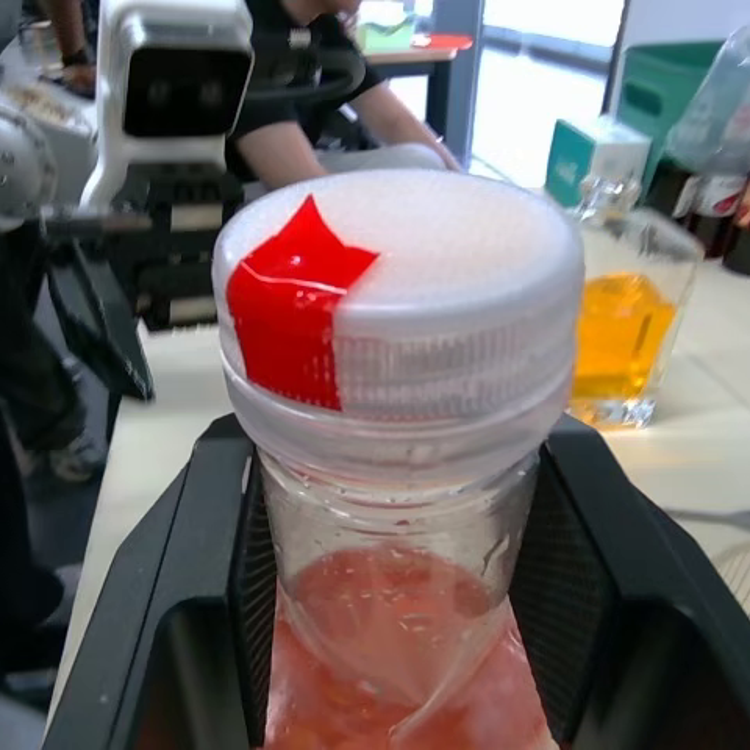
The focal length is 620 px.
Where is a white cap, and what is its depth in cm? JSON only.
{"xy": [444, 350], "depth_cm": 5.4}
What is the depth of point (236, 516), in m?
0.07
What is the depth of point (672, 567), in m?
0.06
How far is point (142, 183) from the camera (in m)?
0.21
